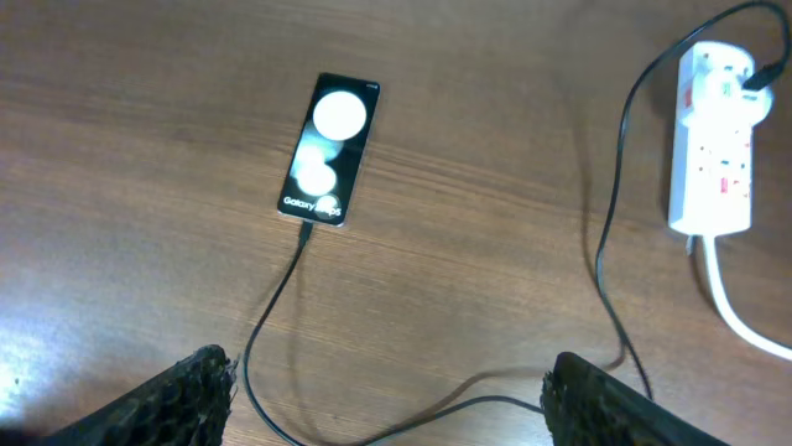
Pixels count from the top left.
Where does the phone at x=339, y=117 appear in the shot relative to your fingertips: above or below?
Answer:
Above
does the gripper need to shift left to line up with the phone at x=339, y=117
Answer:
Yes
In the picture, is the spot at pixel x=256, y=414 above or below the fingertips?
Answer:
Below
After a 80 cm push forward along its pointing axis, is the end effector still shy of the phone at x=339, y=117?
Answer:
No
